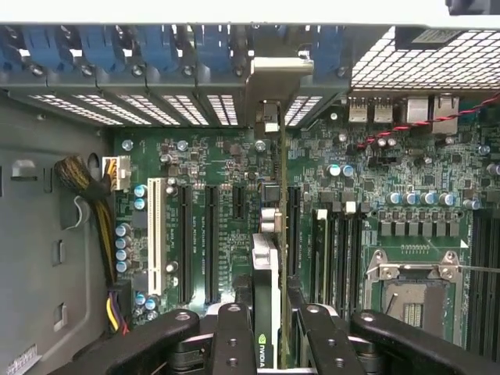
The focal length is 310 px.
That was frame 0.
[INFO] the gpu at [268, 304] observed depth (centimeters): 13
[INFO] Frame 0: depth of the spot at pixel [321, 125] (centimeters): 23
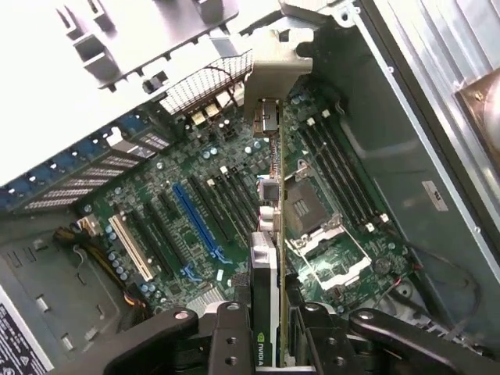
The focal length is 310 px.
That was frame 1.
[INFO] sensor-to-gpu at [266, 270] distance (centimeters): 13
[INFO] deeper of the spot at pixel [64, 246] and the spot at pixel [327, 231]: spot at pixel [327, 231]
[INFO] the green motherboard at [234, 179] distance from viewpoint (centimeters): 37
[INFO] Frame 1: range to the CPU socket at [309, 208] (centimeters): 37
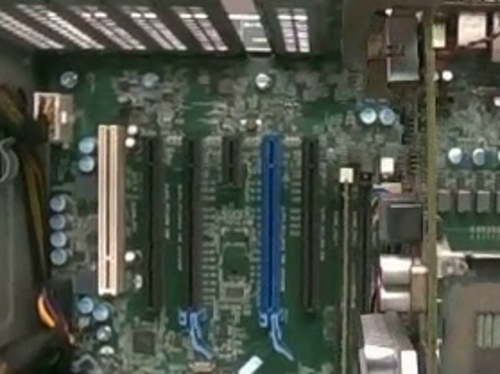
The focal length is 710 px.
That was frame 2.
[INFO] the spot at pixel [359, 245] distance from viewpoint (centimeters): 36
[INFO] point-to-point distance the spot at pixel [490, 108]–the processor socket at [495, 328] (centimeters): 12
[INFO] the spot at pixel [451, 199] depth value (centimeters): 36
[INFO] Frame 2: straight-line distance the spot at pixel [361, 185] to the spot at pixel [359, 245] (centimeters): 3
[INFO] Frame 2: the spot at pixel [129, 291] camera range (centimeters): 38
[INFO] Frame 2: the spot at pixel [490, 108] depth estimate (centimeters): 36
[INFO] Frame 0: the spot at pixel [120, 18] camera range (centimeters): 8
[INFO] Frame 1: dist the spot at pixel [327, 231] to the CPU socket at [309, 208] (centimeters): 4
